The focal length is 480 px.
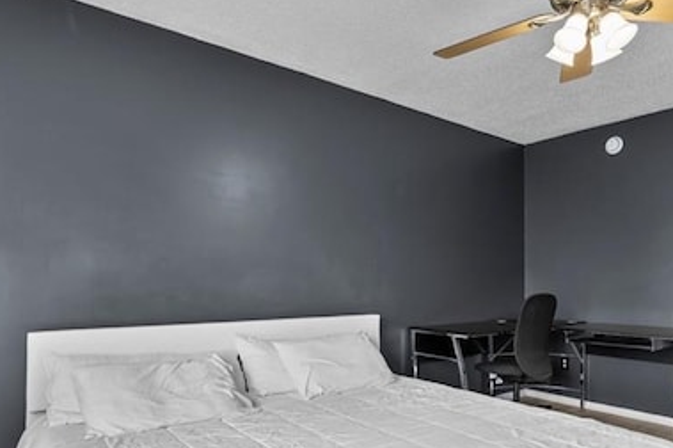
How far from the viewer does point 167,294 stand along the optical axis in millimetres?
2857

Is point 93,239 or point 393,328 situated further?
point 393,328

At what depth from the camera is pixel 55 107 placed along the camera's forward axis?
8.82ft

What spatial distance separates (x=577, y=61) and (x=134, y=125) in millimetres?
2331

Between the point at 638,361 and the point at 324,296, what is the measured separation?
2.81 m

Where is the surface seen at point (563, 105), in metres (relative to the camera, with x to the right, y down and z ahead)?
(1.88, -0.95, 3.96)

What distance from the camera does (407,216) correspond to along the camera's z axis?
4.00 metres

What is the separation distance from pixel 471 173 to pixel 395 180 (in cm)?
98

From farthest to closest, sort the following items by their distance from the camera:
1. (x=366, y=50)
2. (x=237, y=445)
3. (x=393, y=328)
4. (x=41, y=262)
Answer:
(x=393, y=328) → (x=366, y=50) → (x=41, y=262) → (x=237, y=445)

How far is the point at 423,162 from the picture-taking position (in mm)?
4172

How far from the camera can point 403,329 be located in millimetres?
3837

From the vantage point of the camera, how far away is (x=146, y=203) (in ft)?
9.35

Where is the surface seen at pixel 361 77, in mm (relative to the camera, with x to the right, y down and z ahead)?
(199, -1008, 3561)

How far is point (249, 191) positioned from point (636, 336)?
2945 mm

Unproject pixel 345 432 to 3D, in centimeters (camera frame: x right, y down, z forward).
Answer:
(4, 89, 196)

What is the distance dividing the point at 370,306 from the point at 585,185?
8.12 ft

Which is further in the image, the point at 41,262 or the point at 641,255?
the point at 641,255

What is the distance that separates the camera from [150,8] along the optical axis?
9.26 ft

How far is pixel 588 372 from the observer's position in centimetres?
422

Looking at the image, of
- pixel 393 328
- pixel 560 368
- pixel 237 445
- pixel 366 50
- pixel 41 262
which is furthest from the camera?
pixel 560 368

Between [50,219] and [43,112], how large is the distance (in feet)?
1.75

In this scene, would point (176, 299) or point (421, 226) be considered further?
point (421, 226)

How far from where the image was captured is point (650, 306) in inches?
153
